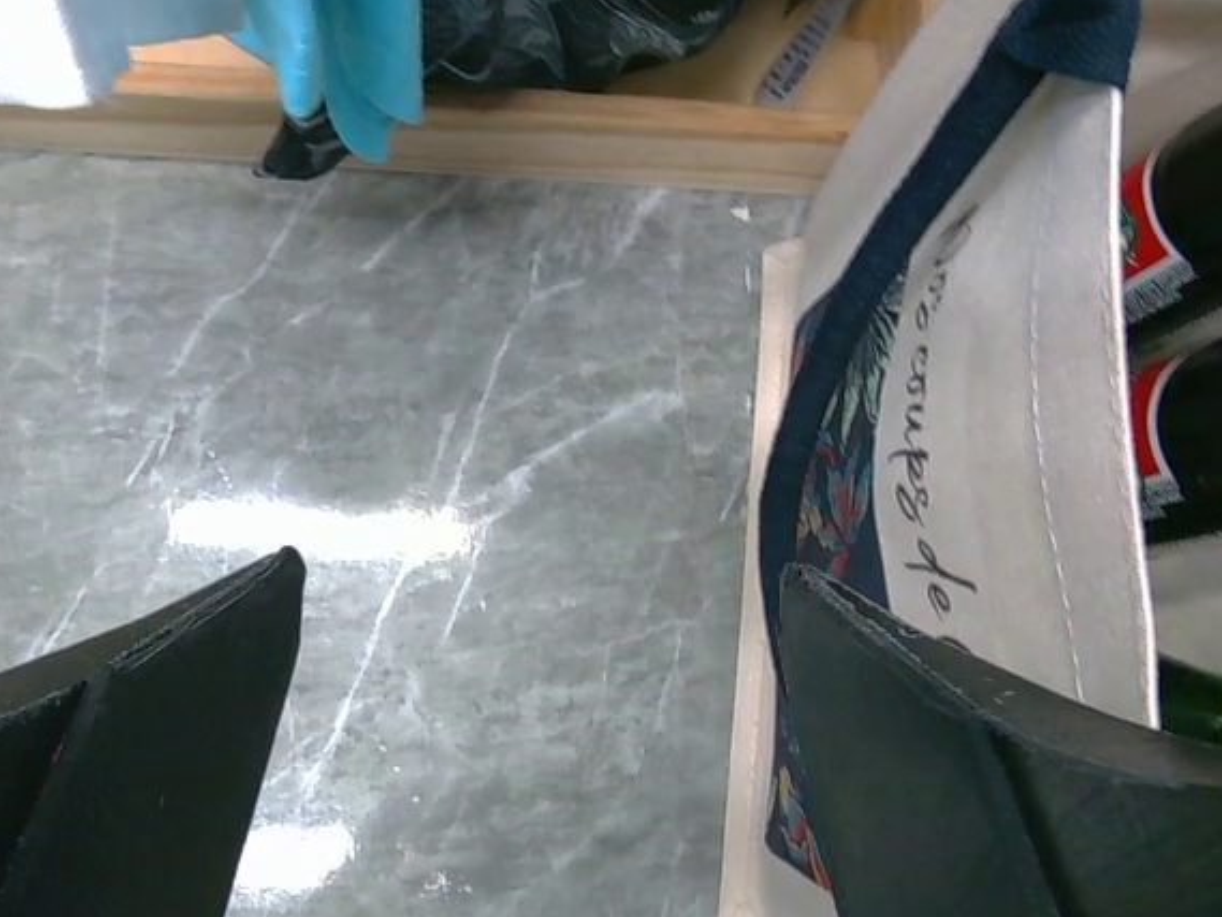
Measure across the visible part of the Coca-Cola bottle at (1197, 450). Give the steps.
True span ≈ 5.6 cm
Opposite edges: (1197, 351), (1197, 535)
Span in the image = 535 - 351 = 184 px
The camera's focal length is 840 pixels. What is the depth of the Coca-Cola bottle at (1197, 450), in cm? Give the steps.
Distance = focal length * true span / span in the image = 840 * 5.6 / 184 = 25.6 cm
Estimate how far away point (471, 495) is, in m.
0.398
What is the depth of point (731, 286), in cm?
43.2
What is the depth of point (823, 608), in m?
0.123
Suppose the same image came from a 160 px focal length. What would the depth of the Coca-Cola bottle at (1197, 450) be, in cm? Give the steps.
Distance = focal length * true span / span in the image = 160 * 5.6 / 184 = 4.9 cm
